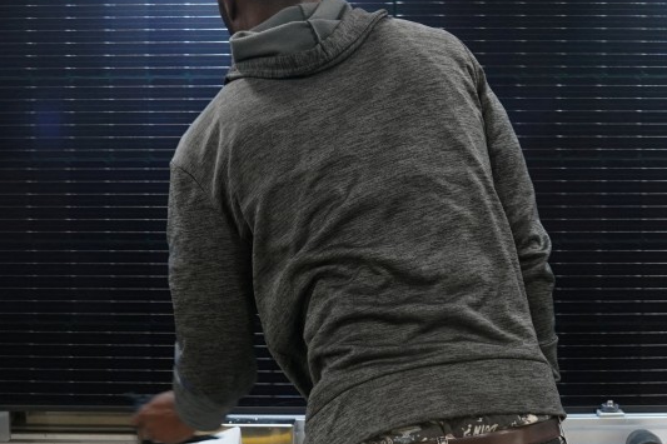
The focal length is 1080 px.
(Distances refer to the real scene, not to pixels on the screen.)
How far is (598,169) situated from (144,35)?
1.32 meters

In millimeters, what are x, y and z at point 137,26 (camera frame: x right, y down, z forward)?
(-542, -539, 3064)

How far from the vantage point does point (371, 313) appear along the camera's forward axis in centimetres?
177

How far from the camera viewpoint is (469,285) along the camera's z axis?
1781 mm

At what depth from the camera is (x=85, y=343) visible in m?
3.06

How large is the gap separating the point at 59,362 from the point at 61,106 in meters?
0.71

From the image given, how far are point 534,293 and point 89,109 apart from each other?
154 centimetres

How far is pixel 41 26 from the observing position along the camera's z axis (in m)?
3.07

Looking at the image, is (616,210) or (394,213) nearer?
(394,213)

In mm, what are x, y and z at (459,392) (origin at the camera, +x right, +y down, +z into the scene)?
(203, 273, 1708)

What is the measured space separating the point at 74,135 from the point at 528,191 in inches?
59.3

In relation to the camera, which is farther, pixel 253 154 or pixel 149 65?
pixel 149 65

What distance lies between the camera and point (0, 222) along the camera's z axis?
10.1ft

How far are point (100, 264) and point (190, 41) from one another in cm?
67

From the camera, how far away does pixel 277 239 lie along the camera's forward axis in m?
1.88

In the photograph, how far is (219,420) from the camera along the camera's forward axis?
83.9 inches

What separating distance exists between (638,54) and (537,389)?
150cm

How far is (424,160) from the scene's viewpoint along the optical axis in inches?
71.4

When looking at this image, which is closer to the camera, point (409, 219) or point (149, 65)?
point (409, 219)

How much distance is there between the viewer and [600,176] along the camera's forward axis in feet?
9.79

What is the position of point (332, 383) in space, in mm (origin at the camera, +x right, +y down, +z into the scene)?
(-2, 270, 1790)
